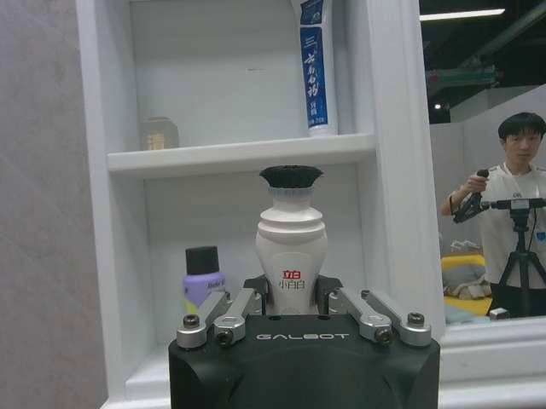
- Is the spot at column 361, row 113 out past 700 mm from the camera?
- nope
- Is the spot at column 178, row 306 out past 780 mm from the camera?
- nope
- Is the spot at column 392, row 95 out past 200 mm from the camera?
- yep
- Is the spot at column 31, row 26 out past 950 mm from the camera?
- nope
- Is the spot at column 137, row 62 out past 900 mm from the camera?
- nope
- Is the spot at column 440, row 333 out past 600 mm from the camera?
- nope
- Could you tell me how far apart the spot at column 178, row 306 and the spot at column 361, row 113 really are? (in millimetres) No need to be exact. Reply in plain English.
- It's about 309 mm.
